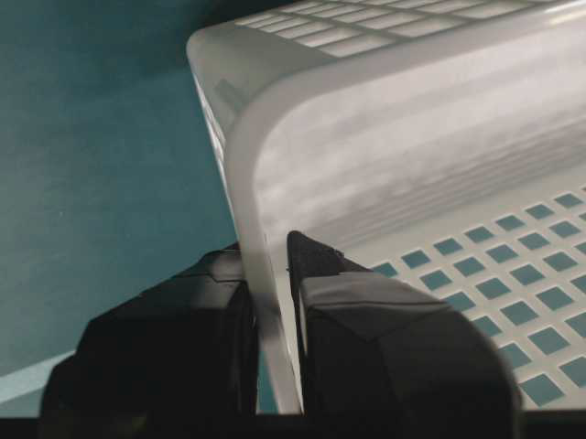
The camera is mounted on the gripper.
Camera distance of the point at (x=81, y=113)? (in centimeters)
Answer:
about 19.7 centimeters
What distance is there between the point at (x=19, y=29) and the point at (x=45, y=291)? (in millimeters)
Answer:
about 97 millimeters
